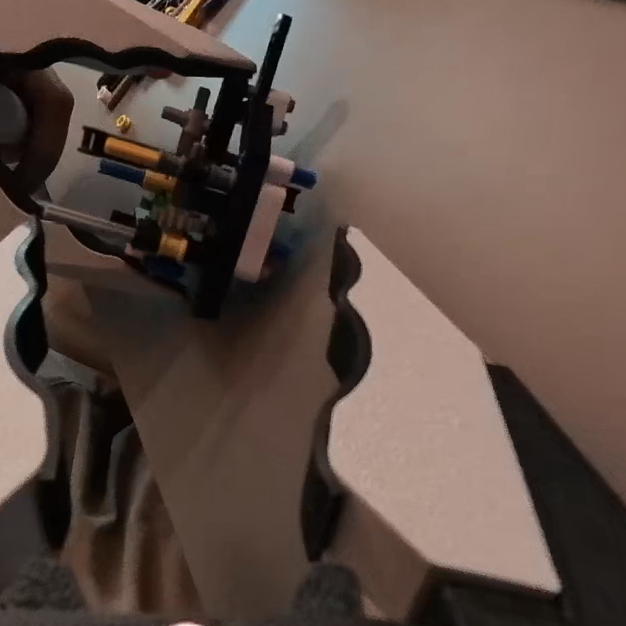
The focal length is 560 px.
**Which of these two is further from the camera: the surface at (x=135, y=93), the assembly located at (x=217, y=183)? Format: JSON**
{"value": "surface at (x=135, y=93)"}

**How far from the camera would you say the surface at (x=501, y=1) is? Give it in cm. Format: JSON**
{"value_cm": 17.9}

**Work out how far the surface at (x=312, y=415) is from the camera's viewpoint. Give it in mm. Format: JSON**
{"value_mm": 162}

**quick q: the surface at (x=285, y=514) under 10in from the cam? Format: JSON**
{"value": true}

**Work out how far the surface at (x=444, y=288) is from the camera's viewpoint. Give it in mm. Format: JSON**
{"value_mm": 155}

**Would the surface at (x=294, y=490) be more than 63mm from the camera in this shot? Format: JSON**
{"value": true}

